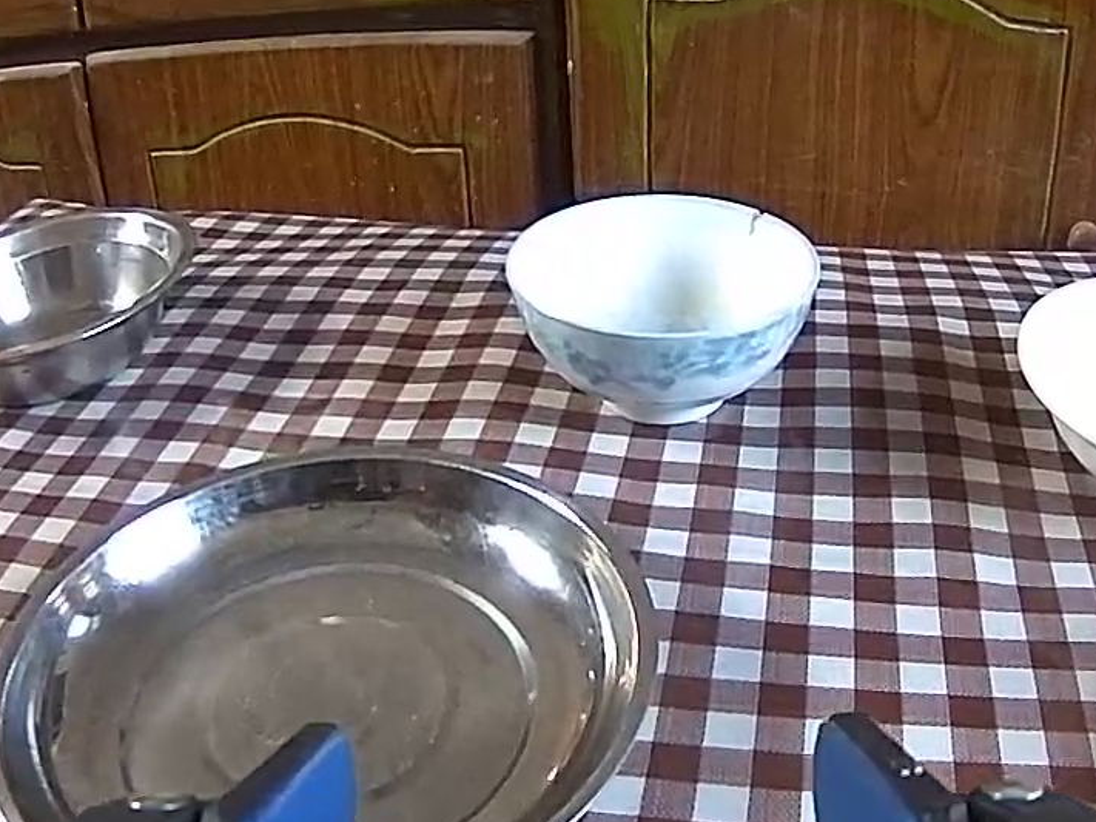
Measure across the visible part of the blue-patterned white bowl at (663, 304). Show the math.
Physical size ≈ 11.7 cm
Opposite edges: (515, 309), (810, 309)
Apparent size = 810 - 515 = 295 px
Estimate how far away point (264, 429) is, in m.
0.504
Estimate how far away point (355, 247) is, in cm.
67.8
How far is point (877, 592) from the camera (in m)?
0.404
